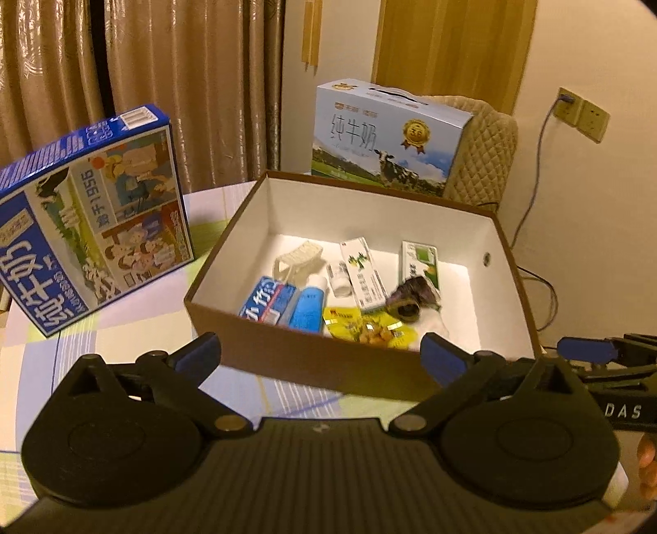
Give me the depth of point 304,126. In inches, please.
around 42.7 in
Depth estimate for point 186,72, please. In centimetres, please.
around 106.3 cm
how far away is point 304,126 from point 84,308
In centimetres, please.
around 98.2 cm
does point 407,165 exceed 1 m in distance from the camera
no
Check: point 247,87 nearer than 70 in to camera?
yes
